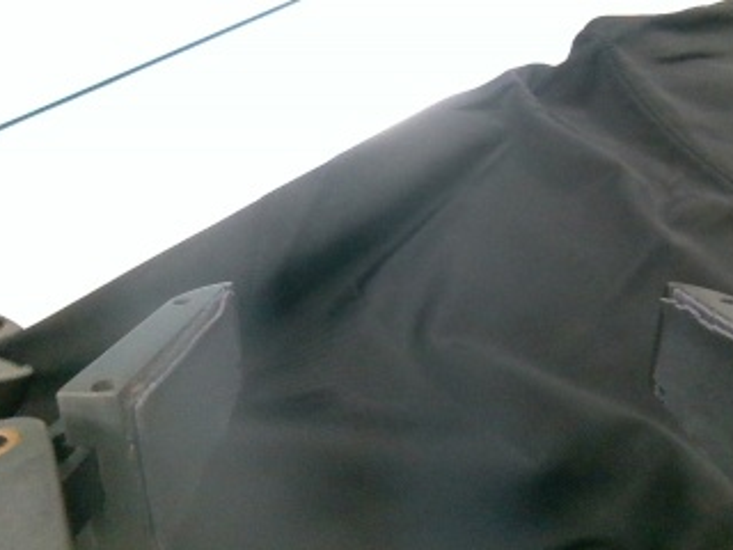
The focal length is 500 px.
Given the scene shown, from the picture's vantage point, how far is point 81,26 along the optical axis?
12.20 inches

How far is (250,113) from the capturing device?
24.4cm

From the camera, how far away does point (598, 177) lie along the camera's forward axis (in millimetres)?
191

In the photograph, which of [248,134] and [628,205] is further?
[248,134]

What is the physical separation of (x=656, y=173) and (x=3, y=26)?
37.6 cm

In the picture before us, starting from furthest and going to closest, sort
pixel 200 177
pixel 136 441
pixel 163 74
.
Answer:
pixel 163 74 > pixel 200 177 > pixel 136 441

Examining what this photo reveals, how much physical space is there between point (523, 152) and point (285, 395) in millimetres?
138

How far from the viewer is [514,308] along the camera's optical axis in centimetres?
16.2

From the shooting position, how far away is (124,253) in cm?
19.7

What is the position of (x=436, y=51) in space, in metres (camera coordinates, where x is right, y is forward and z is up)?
(0.038, 0.263, 0.119)

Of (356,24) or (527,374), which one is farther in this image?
(356,24)

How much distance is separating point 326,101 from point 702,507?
216 mm

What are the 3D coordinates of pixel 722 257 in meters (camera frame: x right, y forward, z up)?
(0.123, 0.162, 0.006)

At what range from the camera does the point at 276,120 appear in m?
0.239

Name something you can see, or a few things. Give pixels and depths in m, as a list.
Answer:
- black cloth (468, 264): 0.175 m

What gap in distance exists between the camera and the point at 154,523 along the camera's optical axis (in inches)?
2.54

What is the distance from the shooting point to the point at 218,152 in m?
0.229

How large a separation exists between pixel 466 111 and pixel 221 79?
0.130m
